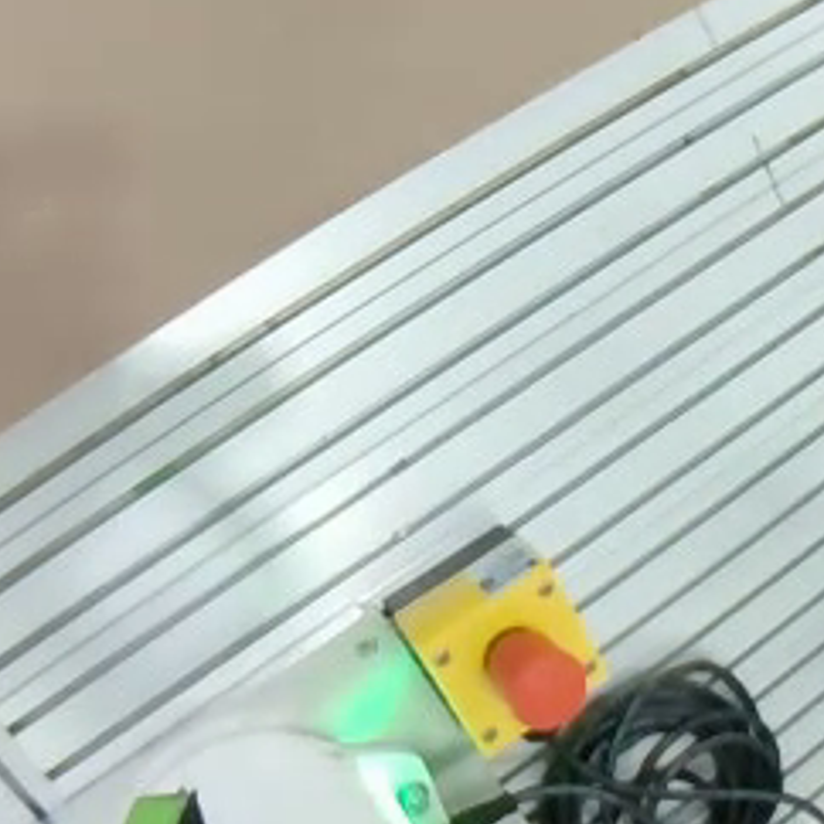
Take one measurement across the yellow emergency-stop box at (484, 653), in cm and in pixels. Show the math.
Actual size ≈ 7.2 cm
Opposite edges: (438, 685), (568, 598)
Size in pixels = √((568 − 438)² + (685 − 598)²) = 156 px
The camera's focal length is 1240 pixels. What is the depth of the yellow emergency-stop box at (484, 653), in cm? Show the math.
Depth = focal length × actual size ÷ size in pixels = 1240 × 7.2 ÷ 156 = 57.2 cm
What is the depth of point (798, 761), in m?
0.730
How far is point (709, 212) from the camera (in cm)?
62.0
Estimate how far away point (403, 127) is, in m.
0.410
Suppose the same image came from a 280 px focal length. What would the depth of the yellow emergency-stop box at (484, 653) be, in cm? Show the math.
Depth = focal length × actual size ÷ size in pixels = 280 × 7.2 ÷ 156 = 12.9 cm
